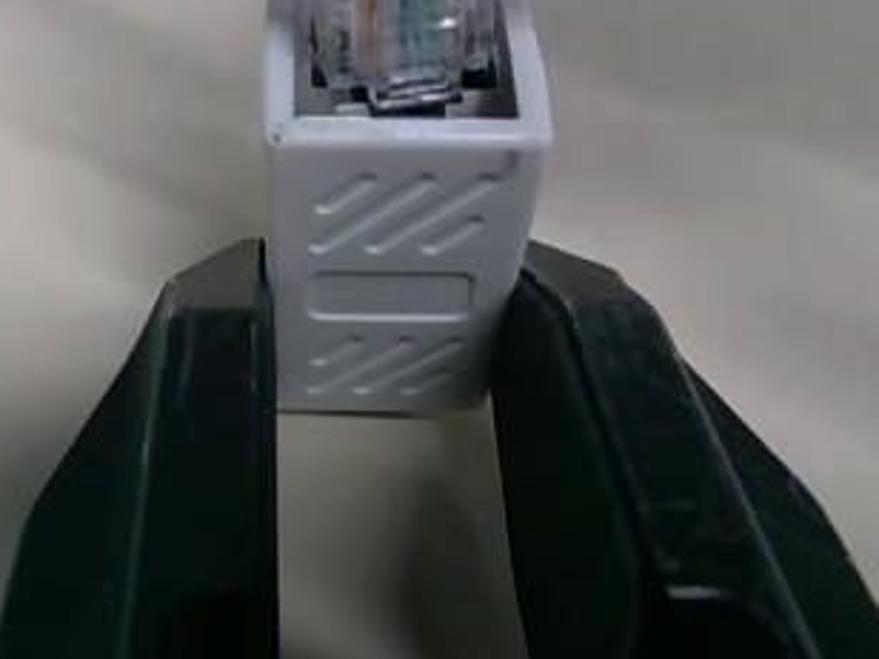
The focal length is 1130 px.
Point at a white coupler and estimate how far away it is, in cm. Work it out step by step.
Pixel: (406, 218)
Endpoints: (272, 202), (535, 202)
Apparent size = 535 − 272 = 263 px
Physical size ≈ 1.9 cm
Depth = focal length × physical size ÷ apparent size = 1130 × 1.9 ÷ 263 = 8.2 cm
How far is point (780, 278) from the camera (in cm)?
11.2
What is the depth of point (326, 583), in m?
0.091
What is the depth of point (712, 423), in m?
0.070
